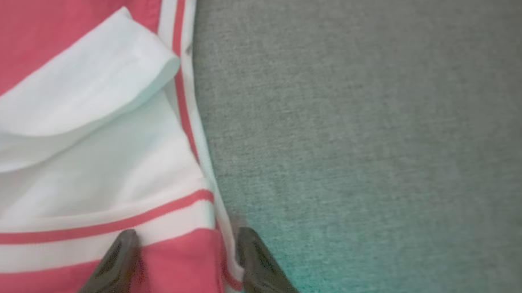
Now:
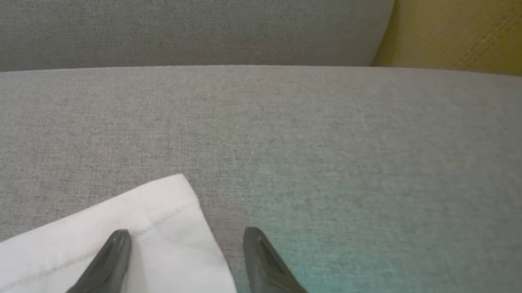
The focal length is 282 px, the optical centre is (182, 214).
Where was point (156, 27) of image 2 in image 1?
out of view
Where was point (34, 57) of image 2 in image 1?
out of view
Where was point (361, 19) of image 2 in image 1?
out of view
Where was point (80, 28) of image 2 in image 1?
out of view
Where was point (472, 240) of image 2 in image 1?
out of view
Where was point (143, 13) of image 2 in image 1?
out of view
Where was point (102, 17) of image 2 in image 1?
out of view
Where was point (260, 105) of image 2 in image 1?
out of view
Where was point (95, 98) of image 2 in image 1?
out of view
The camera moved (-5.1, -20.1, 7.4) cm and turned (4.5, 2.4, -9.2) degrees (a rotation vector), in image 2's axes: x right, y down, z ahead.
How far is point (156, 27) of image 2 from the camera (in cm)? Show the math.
In image 1: out of view, so can't triangulate
Depth by eye ≈ 25.5 cm
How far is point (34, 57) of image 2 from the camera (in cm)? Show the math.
In image 1: out of view, so can't triangulate
Depth by eye ≈ 27.7 cm
